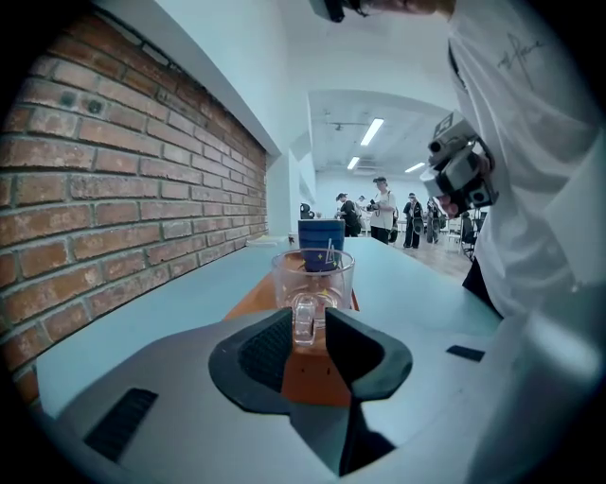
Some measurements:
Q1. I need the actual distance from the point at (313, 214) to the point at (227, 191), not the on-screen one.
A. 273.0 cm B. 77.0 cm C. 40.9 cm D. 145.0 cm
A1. A

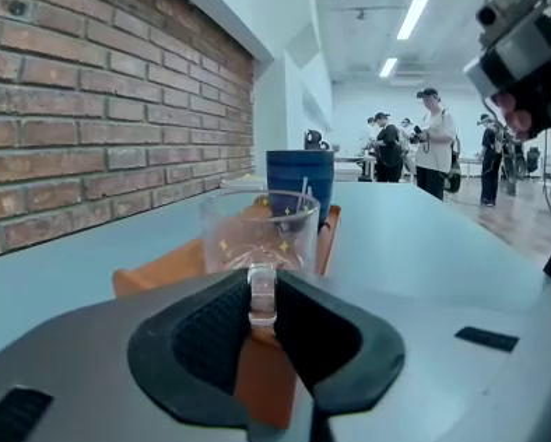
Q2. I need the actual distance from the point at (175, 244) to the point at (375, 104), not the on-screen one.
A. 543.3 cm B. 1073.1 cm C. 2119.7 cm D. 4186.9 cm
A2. A

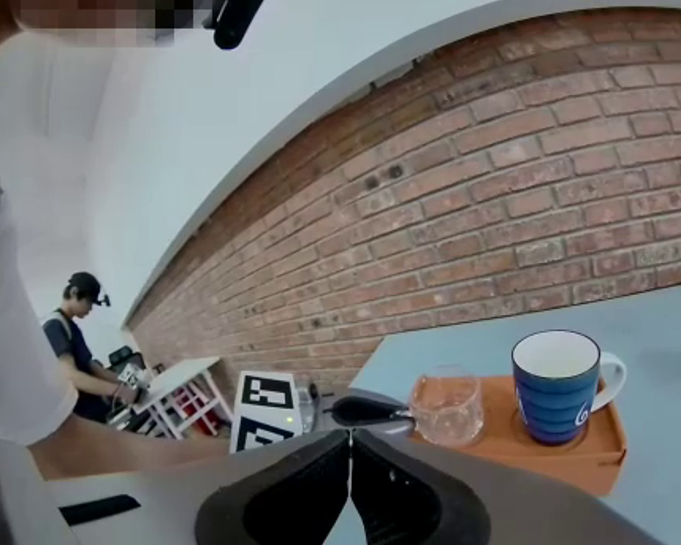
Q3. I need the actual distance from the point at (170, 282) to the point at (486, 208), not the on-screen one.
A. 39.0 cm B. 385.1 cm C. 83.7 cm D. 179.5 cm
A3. D

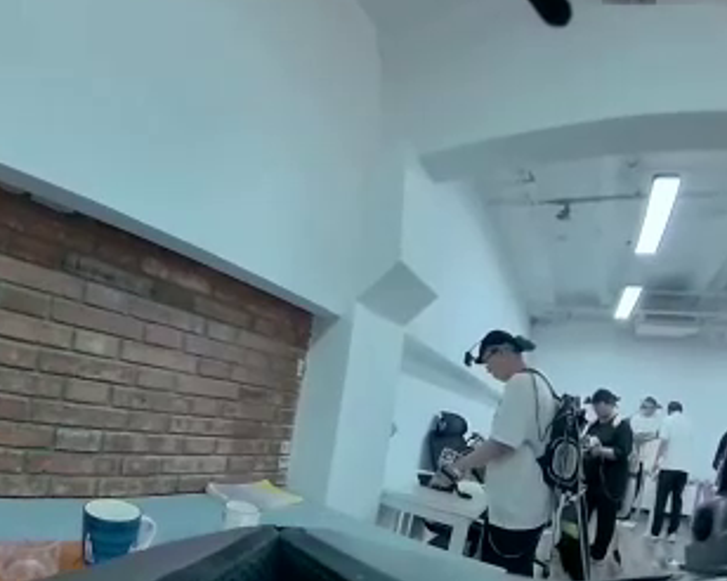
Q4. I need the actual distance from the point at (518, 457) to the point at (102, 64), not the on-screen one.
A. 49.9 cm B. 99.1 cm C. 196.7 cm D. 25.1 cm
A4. C

